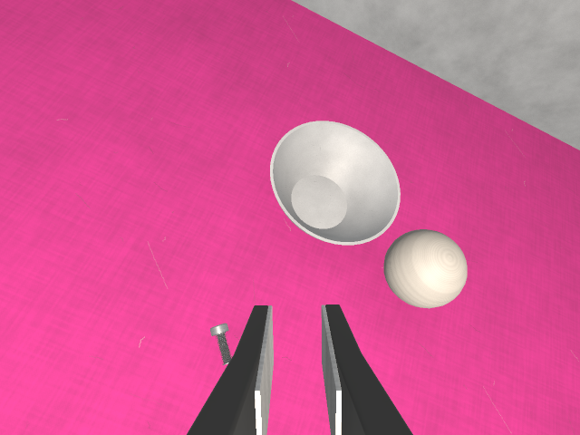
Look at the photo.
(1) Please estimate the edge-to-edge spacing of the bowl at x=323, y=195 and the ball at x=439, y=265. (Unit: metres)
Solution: 0.017 m
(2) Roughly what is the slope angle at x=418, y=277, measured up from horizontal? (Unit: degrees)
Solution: 52 deg
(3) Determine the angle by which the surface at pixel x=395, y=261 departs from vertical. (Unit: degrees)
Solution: 14 deg
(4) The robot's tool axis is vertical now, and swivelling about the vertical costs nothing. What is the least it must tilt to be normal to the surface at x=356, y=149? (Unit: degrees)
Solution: 61 deg
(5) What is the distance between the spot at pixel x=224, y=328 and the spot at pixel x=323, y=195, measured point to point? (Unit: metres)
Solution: 0.141 m
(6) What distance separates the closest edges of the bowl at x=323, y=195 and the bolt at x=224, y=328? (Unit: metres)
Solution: 0.085 m
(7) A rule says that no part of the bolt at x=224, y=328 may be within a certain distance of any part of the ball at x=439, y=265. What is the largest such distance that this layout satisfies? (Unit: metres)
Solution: 0.128 m
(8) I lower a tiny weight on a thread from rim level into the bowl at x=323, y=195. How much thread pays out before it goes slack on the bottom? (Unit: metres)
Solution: 0.042 m
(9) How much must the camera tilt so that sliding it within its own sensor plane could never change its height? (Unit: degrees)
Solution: 27 deg
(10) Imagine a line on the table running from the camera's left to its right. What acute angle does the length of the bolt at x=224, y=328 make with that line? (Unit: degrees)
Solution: 71 deg
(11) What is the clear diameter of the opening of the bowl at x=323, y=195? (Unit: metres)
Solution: 0.103 m
